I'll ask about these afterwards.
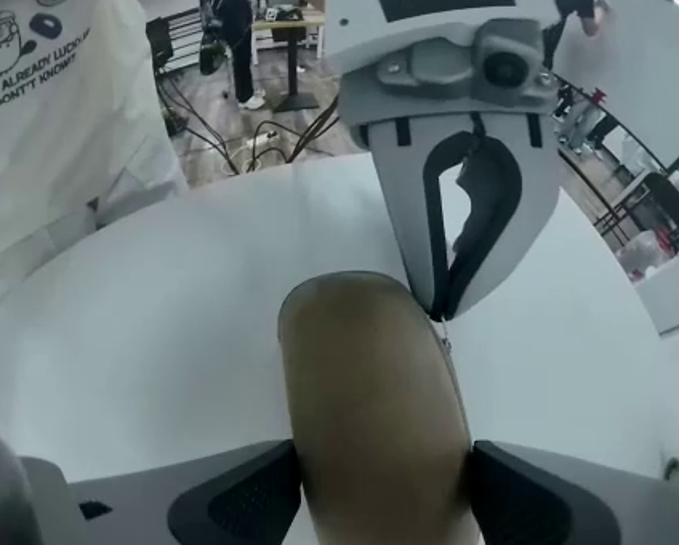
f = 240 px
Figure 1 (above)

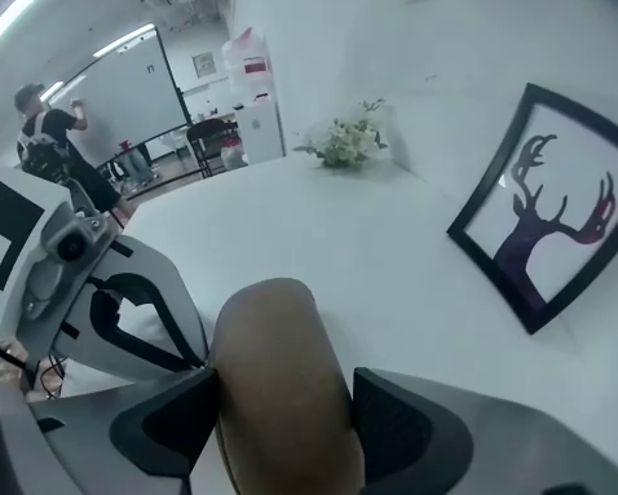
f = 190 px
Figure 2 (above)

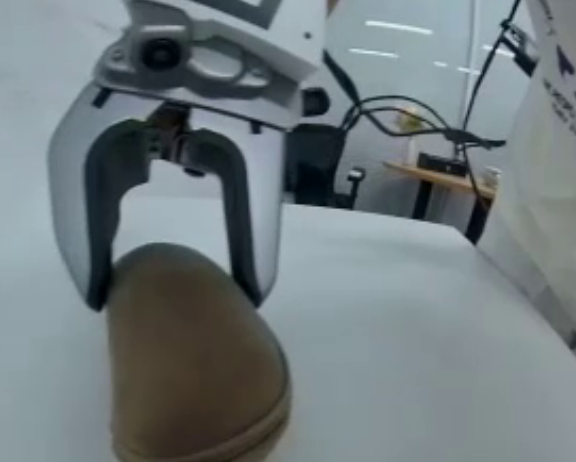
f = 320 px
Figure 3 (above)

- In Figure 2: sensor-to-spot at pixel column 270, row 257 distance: 0.224 m
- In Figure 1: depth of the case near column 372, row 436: 0.065 m
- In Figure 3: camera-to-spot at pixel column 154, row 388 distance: 0.086 m
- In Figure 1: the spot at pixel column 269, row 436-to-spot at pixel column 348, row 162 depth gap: 0.126 m
